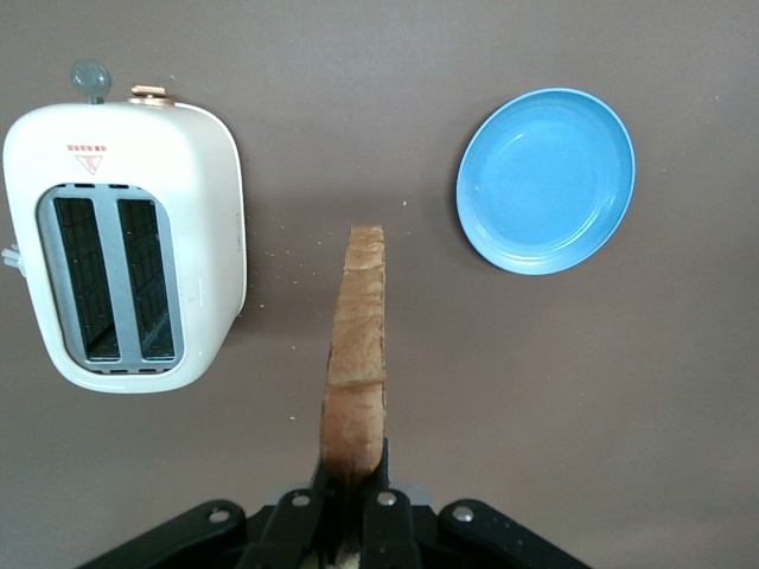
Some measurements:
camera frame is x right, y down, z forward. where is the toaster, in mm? -180, -69, 317
